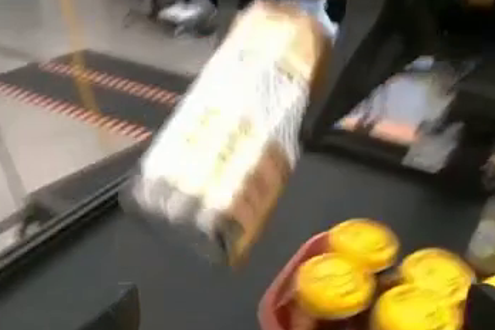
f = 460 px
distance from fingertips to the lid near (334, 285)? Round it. 20 cm
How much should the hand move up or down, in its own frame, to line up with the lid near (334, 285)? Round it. down: 8 cm
